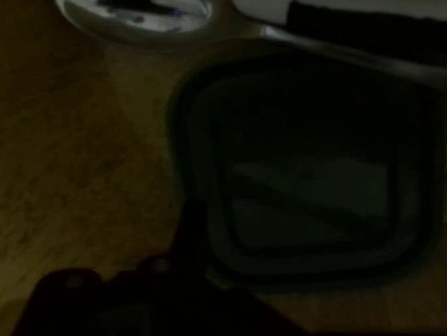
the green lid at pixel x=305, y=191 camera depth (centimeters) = 17.2
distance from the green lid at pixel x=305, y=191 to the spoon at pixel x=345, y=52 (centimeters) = 5.1
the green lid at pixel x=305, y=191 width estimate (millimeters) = 92
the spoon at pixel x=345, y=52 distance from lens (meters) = 0.149
